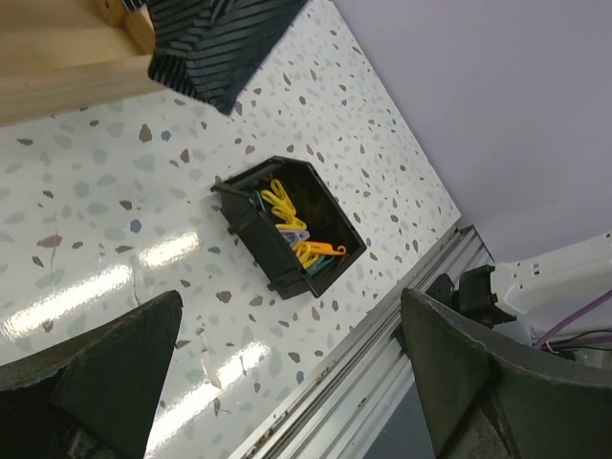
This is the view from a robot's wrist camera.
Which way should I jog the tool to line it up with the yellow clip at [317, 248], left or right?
right
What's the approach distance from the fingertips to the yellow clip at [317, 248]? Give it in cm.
24.3 centimetres
